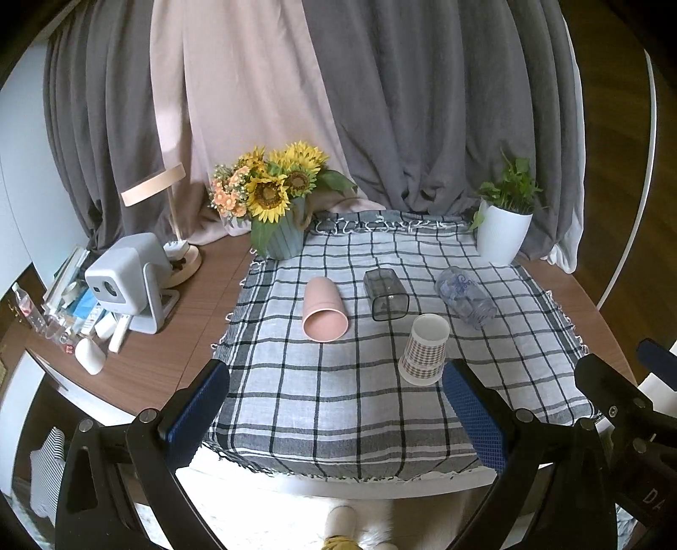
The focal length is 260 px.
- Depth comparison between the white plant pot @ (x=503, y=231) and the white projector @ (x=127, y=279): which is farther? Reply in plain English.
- The white plant pot lies farther out.
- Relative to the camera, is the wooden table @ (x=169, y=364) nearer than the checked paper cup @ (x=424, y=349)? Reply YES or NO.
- NO.
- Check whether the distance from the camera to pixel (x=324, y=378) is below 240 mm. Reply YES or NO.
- NO.
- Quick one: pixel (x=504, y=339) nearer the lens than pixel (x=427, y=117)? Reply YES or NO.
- YES.
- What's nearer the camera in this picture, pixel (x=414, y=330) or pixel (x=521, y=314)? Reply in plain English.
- Pixel (x=414, y=330) is closer to the camera.
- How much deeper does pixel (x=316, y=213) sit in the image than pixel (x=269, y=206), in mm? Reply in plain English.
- It's 254 mm farther away.
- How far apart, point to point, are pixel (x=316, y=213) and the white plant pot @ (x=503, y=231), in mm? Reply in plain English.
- Roughly 502 mm.
